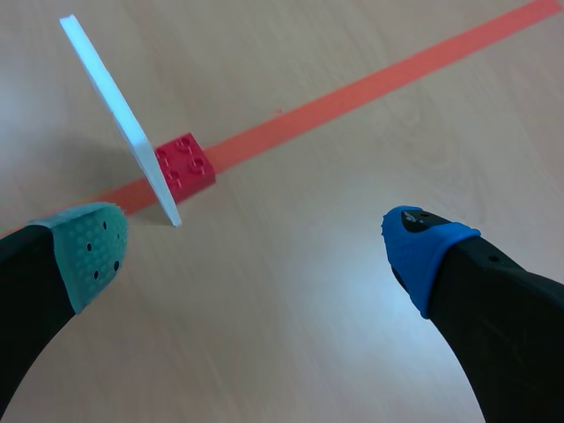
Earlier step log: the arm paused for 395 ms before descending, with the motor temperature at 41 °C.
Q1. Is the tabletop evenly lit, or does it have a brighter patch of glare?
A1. It has a brighter glare patch

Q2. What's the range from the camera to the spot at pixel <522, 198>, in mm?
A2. 255 millimeters

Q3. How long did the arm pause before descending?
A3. 395 ms

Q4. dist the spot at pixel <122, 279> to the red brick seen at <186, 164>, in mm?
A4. 82 millimeters

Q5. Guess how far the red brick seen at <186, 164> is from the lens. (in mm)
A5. 217 millimeters

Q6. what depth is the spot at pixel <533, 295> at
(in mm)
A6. 62 millimeters

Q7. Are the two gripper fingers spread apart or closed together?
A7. Spread apart

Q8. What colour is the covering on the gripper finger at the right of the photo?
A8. Blue

